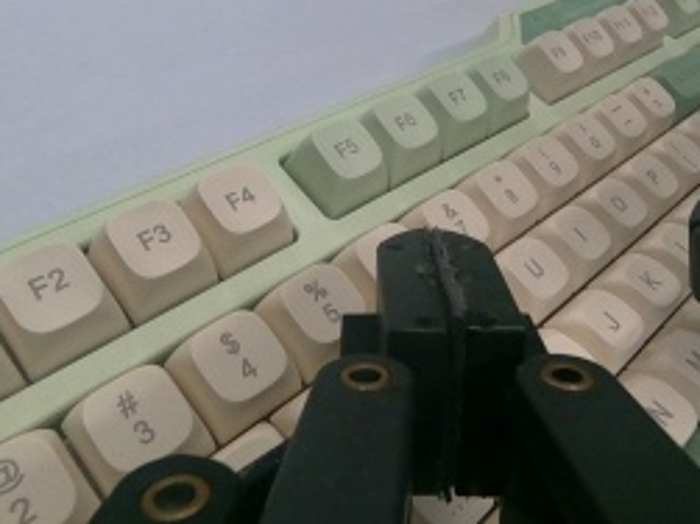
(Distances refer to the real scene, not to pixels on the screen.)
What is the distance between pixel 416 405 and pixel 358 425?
0.016m

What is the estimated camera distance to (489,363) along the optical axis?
7.5cm

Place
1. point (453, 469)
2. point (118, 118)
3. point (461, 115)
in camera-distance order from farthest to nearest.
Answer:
point (118, 118) > point (461, 115) > point (453, 469)

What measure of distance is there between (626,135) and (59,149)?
0.518 ft

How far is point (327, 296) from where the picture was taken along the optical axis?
11.4 centimetres

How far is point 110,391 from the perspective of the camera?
94 mm

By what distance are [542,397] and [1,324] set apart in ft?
0.273

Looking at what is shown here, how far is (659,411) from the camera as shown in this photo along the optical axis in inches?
4.69

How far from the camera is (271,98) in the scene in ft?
0.659

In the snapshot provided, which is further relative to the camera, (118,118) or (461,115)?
(118,118)

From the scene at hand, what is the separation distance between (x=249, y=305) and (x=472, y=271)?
0.164 ft

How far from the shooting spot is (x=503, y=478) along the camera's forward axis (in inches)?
2.98

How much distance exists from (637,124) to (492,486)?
0.438 ft

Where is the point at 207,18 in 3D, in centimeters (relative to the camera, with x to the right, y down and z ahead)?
(-5.1, -8.8, 22.1)

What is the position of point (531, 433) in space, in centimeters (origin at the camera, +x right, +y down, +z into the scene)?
(1.9, 1.8, 6.4)

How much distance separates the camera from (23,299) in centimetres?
9.8

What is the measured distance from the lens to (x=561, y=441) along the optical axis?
0.190ft

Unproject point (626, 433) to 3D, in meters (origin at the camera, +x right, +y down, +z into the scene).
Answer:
(0.028, 0.017, 0.059)

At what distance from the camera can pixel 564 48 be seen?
0.180m

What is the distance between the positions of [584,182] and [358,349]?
0.099 meters

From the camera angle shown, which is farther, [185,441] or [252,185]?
[252,185]

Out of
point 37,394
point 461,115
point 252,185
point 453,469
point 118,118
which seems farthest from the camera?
point 118,118

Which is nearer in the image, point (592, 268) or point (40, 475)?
point (40, 475)
